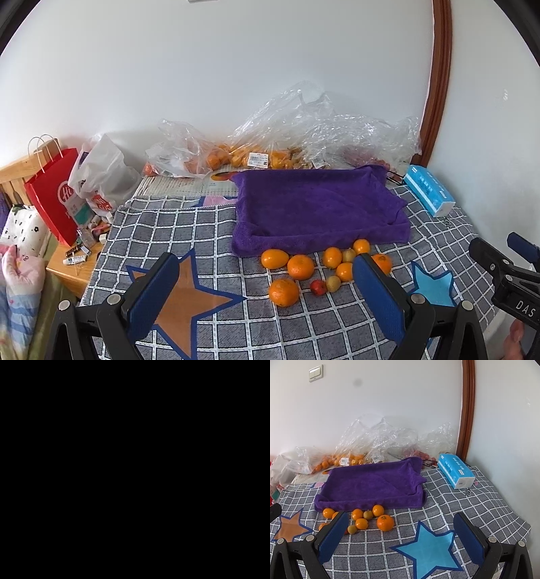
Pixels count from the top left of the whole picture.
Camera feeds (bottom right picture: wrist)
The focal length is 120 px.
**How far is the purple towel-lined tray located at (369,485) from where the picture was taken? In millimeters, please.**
431 millimeters

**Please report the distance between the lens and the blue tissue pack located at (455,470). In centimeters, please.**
40.9 centimeters

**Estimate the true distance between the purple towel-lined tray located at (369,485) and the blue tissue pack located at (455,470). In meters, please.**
0.315 meters

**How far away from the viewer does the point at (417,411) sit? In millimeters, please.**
580 millimeters

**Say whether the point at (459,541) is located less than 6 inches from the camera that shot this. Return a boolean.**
false

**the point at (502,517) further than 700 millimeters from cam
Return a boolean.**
false

